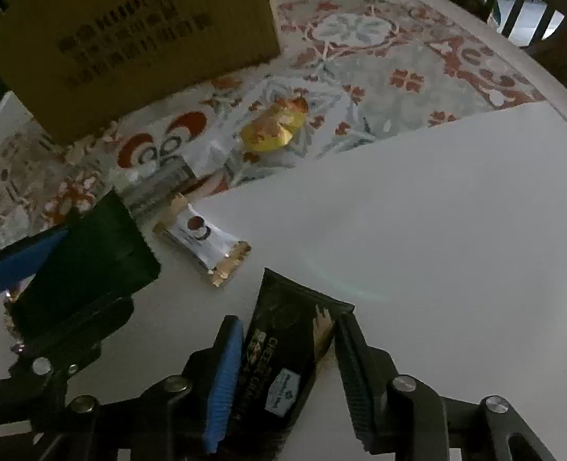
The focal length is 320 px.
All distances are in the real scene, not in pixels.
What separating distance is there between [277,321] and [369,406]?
0.054 metres

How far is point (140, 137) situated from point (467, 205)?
0.748 ft

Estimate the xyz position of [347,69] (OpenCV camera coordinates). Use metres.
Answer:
(0.047, -0.119, 0.214)

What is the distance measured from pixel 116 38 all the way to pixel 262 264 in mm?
200

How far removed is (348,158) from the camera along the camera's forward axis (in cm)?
17.2

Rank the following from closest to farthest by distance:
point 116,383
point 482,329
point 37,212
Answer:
point 482,329 → point 116,383 → point 37,212

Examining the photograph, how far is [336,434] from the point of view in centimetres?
10.8

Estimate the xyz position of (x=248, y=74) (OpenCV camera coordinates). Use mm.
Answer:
(-28, -125, 234)

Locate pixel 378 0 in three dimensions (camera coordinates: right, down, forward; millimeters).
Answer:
(103, -255, 276)

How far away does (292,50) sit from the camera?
0.242 meters

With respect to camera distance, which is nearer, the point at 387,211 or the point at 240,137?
the point at 387,211

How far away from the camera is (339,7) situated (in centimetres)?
27.6

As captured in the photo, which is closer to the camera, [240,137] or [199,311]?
[199,311]

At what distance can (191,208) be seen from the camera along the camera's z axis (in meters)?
0.169

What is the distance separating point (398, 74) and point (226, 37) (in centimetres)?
13.1

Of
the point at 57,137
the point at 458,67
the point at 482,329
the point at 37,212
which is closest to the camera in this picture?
the point at 482,329

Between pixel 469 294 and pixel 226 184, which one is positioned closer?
pixel 469 294

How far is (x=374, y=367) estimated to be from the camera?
81 millimetres

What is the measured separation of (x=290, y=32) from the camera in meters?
0.262

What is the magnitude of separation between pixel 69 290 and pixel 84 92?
0.187 meters

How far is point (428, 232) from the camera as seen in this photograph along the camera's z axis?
0.141 metres

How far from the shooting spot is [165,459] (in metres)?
0.049

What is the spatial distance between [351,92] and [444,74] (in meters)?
0.077
